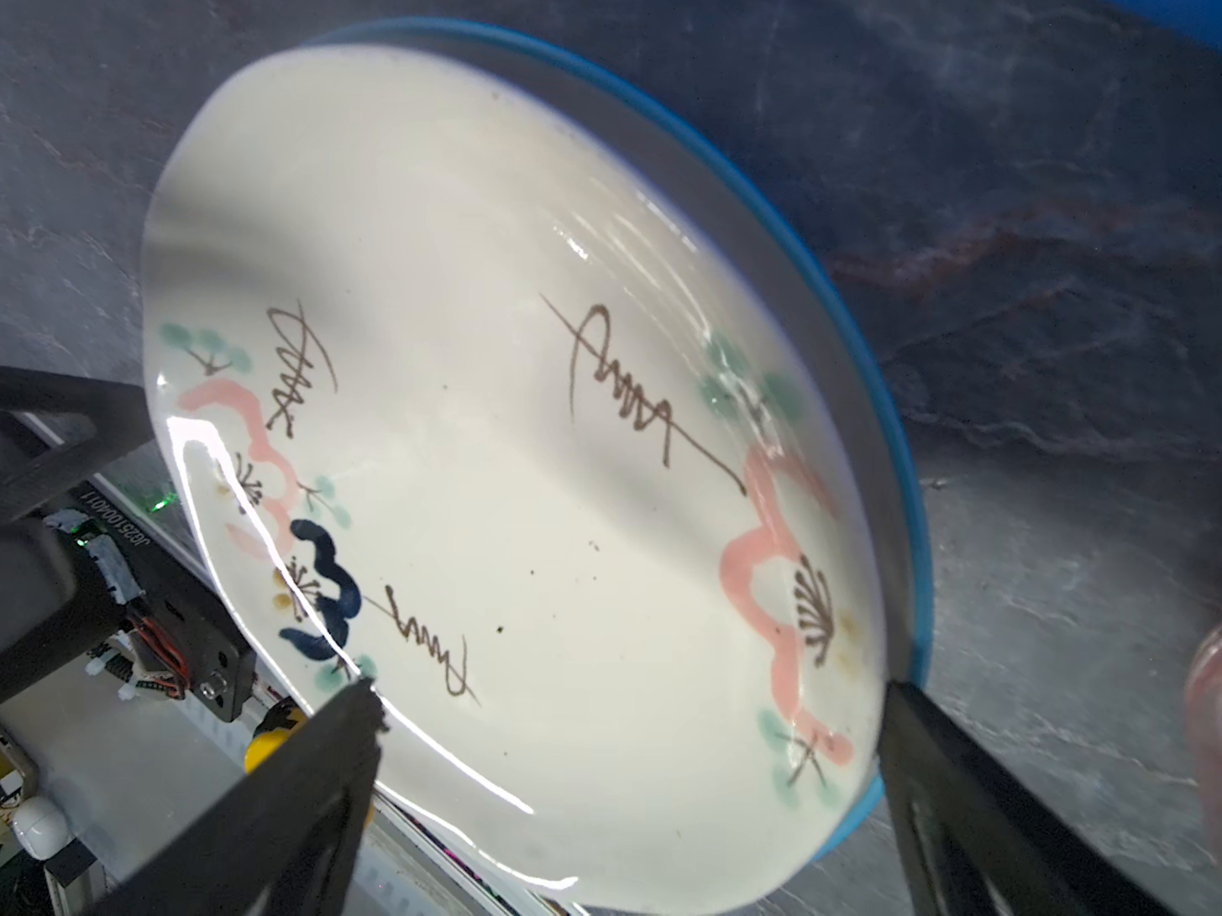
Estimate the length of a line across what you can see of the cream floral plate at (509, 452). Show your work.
Real size ≈ 18.8 cm
Edge pixels: (155, 195), (874, 773)
Size in the image = √((874 - 155)² + (773 - 195)²) = 923 px
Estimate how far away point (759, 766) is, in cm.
11.4
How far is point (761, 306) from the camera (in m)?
0.081
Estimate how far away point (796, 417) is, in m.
0.084
